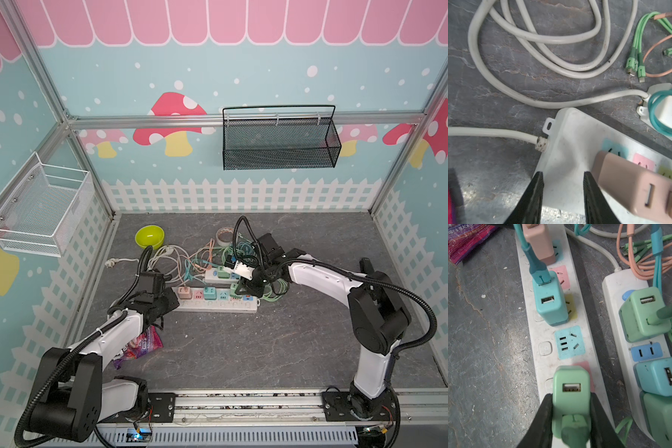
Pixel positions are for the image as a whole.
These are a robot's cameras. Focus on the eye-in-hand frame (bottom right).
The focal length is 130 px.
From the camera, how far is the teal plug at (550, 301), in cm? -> 11.9 centimeters
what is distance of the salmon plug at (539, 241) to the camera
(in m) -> 0.146 meters
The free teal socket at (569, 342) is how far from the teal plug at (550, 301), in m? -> 0.058 meters
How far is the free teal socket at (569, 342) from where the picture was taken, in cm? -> 15.7 centimeters
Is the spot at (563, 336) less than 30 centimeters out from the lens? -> Yes
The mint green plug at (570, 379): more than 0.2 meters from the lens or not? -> No
